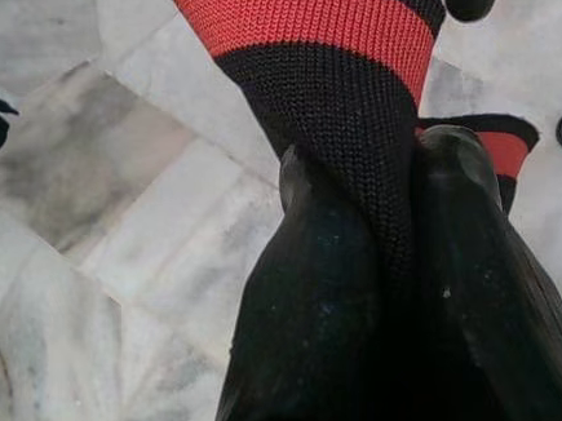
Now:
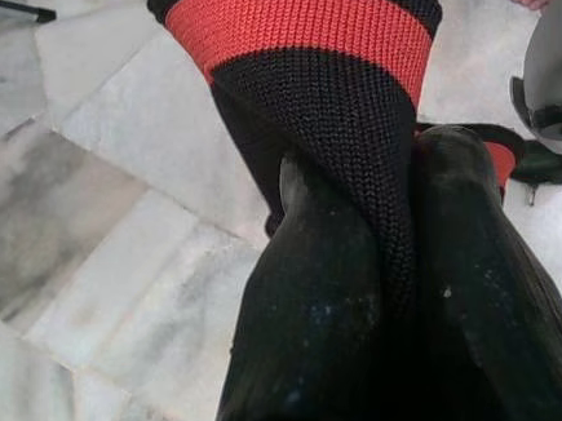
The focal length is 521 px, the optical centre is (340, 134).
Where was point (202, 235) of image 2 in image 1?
[246, 186]
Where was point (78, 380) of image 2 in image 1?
[125, 313]
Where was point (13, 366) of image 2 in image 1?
[67, 294]
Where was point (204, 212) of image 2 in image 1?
[249, 163]
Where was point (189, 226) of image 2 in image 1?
[234, 176]
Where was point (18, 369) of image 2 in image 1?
[72, 298]
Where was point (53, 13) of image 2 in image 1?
out of view
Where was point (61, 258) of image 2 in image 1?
[112, 198]
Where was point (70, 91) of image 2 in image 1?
[124, 35]
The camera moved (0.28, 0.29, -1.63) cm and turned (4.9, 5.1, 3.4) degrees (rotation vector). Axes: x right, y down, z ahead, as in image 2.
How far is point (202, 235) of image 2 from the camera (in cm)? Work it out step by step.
Match in image 1: (246, 186)
Lens distortion: small
Corrected for the turn = (246, 186) rotated by (-4.9, -5.1, -3.4) degrees = (200, 240)
Disparity in y = 240 - 235 = 5 px, too small to triangulate
Depth ≈ 81.7 cm
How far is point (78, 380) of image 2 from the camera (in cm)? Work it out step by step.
Match in image 1: (125, 313)
Lens distortion: small
Corrected for the turn = (125, 313) rotated by (-4.9, -5.1, -3.4) degrees = (73, 388)
Disparity in y = 388 - 380 = 8 px, too small to triangulate
Depth ≈ 77.6 cm
